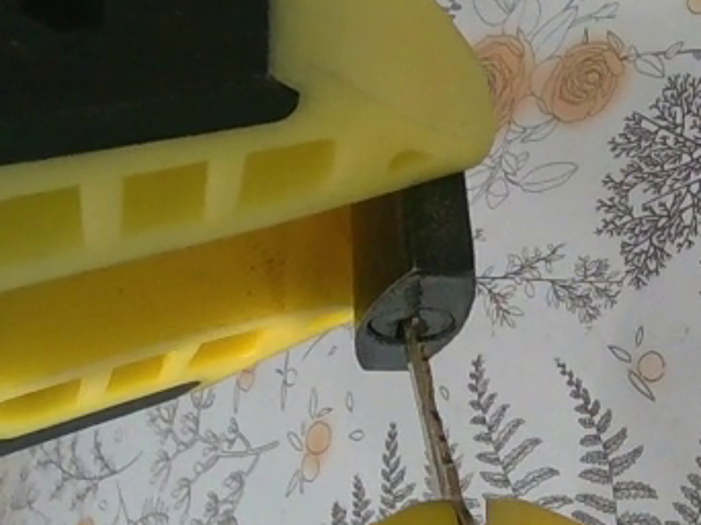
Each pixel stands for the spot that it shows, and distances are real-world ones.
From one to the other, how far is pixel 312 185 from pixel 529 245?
0.16m

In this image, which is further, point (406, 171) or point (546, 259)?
point (546, 259)

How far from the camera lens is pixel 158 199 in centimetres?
7.4

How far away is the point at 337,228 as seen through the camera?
11.5 centimetres

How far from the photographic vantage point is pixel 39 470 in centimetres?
44.2

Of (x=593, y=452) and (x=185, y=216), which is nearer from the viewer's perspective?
(x=185, y=216)

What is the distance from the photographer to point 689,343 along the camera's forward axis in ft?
0.59

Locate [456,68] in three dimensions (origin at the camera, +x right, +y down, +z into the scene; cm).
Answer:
(1.2, -2.2, 8.9)

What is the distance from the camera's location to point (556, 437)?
0.20 metres

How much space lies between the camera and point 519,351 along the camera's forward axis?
0.22 metres

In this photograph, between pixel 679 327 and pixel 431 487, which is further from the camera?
pixel 431 487

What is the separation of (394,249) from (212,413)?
25.4 centimetres

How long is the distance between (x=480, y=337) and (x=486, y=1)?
0.12 metres

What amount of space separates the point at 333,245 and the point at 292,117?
0.05 m

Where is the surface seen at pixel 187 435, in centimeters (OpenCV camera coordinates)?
(-6.5, 7.1, 34.0)

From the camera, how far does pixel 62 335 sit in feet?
0.32

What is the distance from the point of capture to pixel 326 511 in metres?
0.26

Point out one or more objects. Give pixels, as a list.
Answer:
- thin metal key (429, 429)
